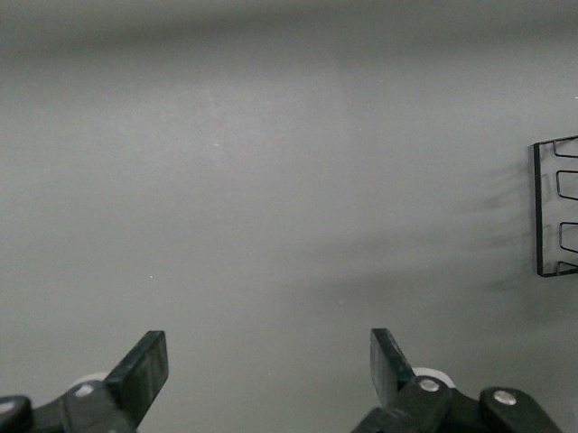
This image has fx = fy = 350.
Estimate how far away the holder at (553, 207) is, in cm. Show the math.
Actual size ≈ 22.9 cm
Edges: (553, 140), (553, 275)
Size in pixels = 275 − 140 = 135 px
Distance = focal length × actual size ÷ size in pixels = 350 × 22.9 ÷ 135 = 59.4 cm
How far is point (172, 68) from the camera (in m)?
0.549
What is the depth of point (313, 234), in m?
0.588
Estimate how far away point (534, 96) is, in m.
0.555
